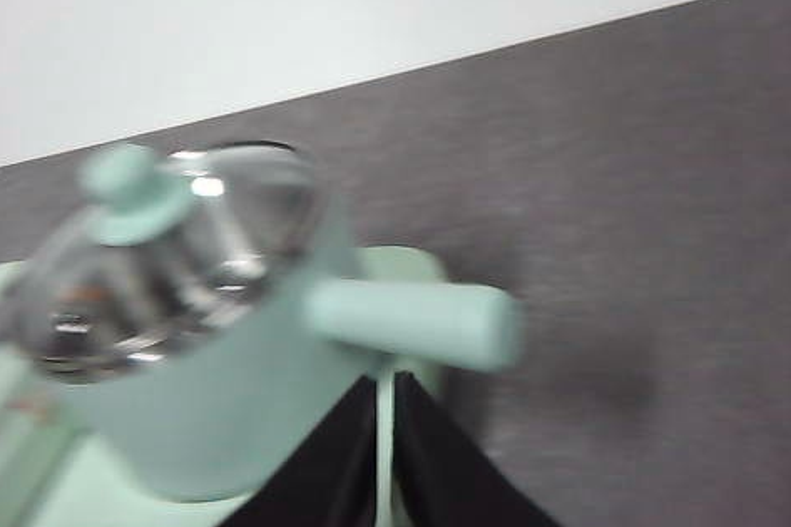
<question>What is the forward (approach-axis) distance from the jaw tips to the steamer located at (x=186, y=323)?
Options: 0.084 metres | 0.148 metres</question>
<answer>0.148 metres</answer>
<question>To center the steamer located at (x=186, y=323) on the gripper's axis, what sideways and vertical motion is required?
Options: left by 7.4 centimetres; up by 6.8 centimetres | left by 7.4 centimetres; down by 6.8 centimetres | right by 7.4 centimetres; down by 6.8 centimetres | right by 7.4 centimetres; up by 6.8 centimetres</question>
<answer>left by 7.4 centimetres; down by 6.8 centimetres</answer>
